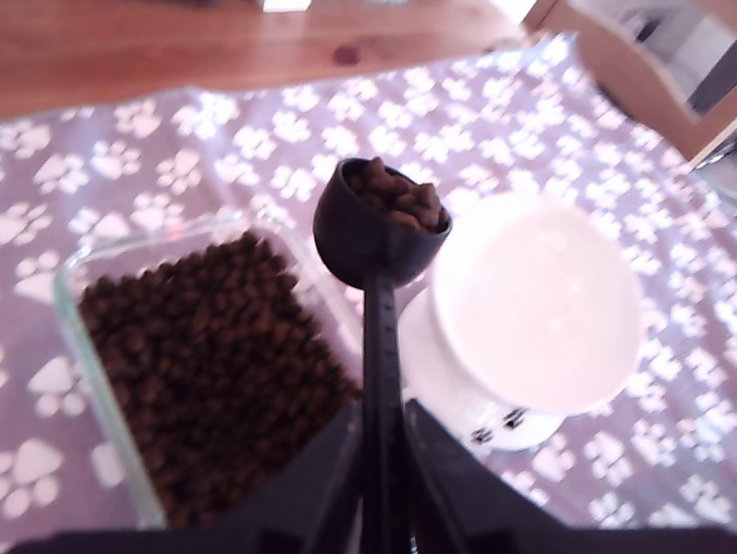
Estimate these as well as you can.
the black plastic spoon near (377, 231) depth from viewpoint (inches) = 7
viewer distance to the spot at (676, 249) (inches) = 21
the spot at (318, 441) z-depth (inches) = 4
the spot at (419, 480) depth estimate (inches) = 4
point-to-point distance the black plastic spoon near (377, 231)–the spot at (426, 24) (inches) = 22
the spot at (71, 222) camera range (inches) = 13
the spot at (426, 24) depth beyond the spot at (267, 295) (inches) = 14
